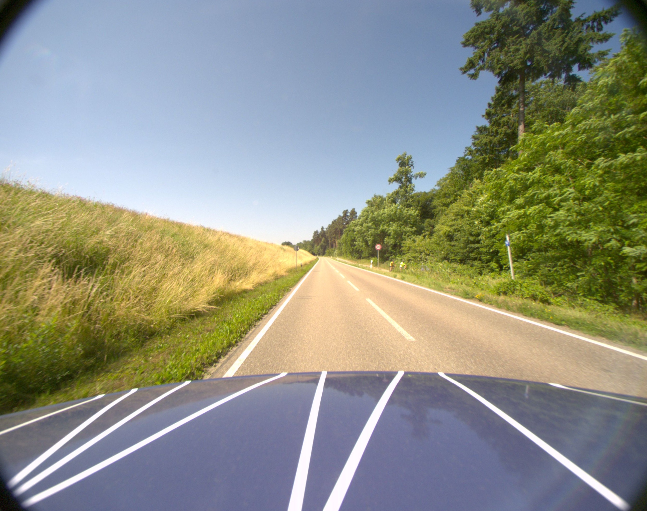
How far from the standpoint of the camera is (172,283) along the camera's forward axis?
22.2ft

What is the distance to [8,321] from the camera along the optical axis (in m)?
3.00

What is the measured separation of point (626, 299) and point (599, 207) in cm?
285

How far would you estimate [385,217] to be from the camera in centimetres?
3839

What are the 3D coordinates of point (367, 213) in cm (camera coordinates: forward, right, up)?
(3996, 747, 775)

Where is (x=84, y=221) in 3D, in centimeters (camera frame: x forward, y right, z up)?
(755, -799, 121)

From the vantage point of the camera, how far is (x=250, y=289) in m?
10.1

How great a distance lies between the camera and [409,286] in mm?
11477

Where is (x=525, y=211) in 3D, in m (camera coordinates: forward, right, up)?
(9.39, 8.29, 1.90)

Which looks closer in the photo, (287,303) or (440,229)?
(287,303)

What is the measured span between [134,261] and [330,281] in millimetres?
10068

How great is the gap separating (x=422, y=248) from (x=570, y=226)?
78.4 ft

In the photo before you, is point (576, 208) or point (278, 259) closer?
point (576, 208)

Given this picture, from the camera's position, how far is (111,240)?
767 centimetres

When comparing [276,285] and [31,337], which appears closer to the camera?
[31,337]

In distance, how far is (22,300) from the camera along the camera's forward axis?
376 cm

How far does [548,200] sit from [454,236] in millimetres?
18489

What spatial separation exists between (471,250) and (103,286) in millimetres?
25551

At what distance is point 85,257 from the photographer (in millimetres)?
6122

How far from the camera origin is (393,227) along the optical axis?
1388 inches

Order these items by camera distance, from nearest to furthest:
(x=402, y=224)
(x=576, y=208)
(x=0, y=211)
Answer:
(x=0, y=211) → (x=576, y=208) → (x=402, y=224)

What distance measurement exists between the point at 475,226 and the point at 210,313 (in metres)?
23.4

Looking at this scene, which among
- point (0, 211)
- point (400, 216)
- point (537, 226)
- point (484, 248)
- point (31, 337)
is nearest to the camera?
point (31, 337)
